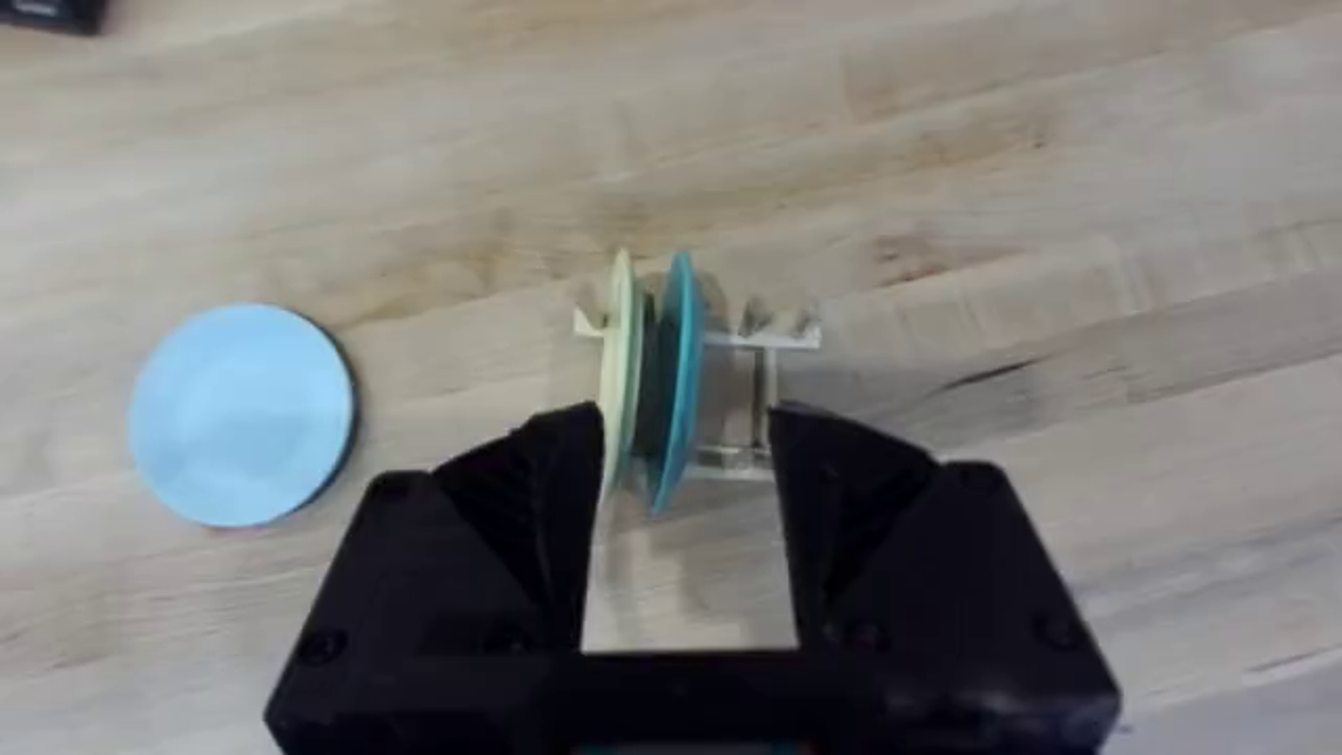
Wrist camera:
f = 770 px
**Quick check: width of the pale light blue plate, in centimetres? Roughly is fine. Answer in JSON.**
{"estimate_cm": 12}

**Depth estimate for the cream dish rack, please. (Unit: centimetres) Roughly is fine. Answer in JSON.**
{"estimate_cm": 40}

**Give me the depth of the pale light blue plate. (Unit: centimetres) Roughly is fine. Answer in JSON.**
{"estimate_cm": 40}

